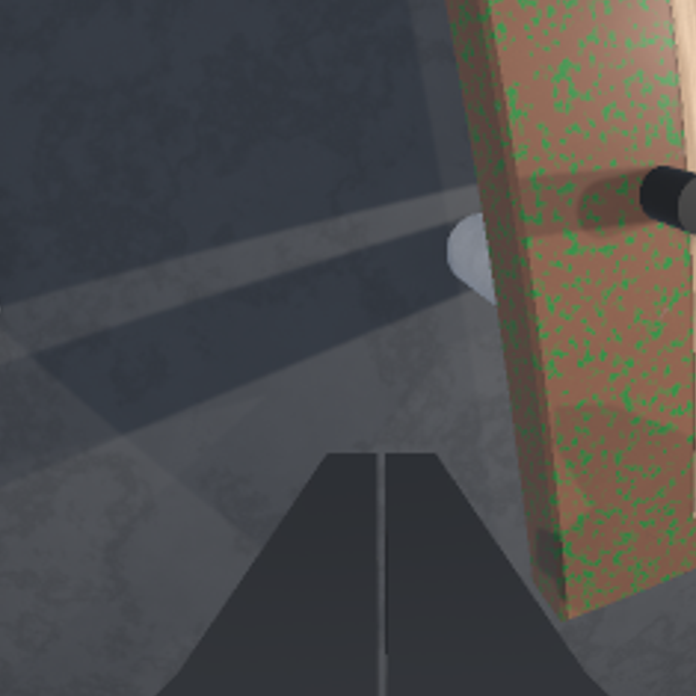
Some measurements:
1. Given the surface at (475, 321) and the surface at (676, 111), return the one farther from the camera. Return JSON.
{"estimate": "surface at (475, 321)"}
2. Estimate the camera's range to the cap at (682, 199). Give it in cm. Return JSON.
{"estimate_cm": 20.1}
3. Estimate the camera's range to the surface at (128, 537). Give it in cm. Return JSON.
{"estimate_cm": 102.9}
